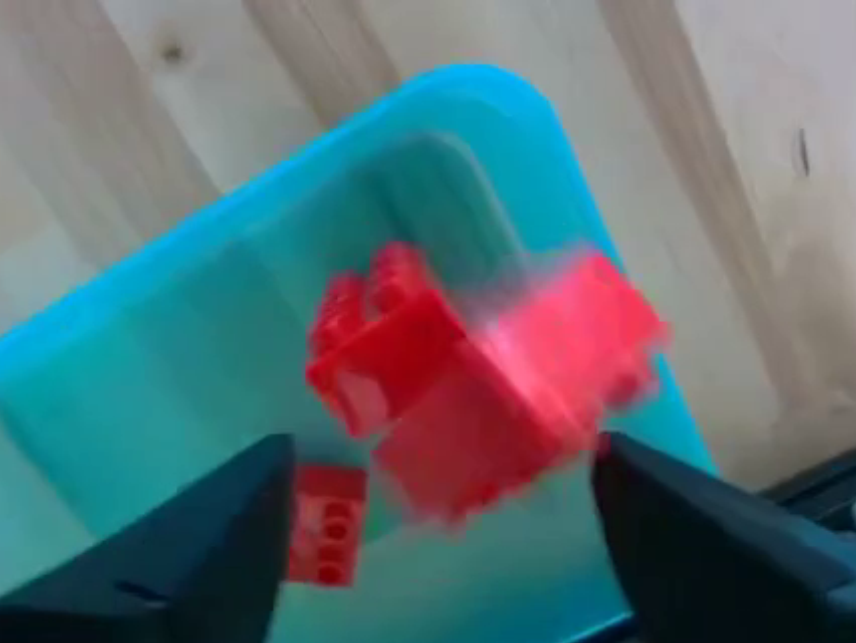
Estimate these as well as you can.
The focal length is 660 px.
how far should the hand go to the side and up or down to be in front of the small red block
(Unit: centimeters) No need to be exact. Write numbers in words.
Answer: left three centimetres; down six centimetres
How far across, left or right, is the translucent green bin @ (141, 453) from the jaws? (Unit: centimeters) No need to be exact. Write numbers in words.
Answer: left nine centimetres
